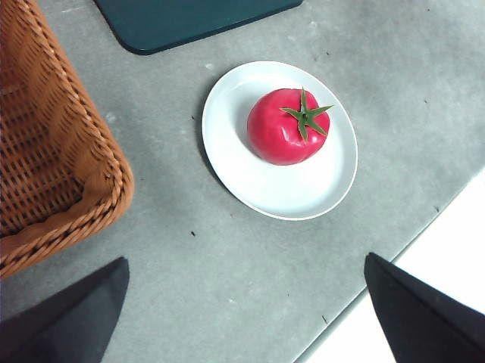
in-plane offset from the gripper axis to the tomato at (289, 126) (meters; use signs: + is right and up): [0.04, 0.01]
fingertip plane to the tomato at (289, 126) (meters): 0.22
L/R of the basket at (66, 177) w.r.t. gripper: left
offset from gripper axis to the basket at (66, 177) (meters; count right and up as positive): [-0.16, -0.03]
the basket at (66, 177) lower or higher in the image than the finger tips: higher
